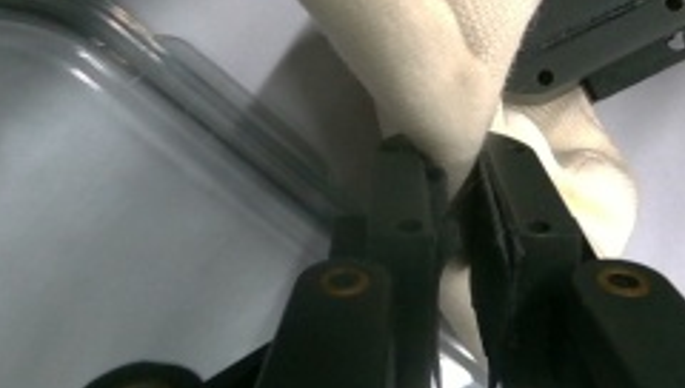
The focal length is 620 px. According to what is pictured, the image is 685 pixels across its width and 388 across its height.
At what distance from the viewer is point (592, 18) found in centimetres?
11.1

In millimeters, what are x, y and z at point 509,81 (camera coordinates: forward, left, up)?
(102, -28, 19)

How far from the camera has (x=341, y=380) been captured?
0.182ft

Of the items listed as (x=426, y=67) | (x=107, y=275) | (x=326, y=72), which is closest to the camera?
(x=426, y=67)

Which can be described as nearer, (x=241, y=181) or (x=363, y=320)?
(x=363, y=320)

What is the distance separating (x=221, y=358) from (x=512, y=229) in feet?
0.202

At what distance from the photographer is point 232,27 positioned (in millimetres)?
123

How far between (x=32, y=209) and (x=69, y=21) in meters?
0.033

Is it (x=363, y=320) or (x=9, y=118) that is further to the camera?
(x=9, y=118)

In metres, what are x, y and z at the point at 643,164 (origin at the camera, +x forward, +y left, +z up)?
(0.174, -0.088, 0.009)

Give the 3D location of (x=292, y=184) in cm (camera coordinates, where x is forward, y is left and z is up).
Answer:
(12.3, 1.0, 0.2)

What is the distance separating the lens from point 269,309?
118 millimetres

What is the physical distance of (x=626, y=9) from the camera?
0.359 feet

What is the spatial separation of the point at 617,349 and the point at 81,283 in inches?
3.27

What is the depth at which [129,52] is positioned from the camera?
111mm

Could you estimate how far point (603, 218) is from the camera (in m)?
0.102

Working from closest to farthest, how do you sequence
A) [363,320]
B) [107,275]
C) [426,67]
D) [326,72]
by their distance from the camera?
[363,320] < [426,67] < [107,275] < [326,72]

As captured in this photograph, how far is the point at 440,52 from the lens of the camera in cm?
8.3

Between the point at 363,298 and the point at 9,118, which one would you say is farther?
the point at 9,118

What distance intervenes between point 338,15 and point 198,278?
0.055 m

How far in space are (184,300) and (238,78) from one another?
0.141 feet

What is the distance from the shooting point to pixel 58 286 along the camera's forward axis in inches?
4.06
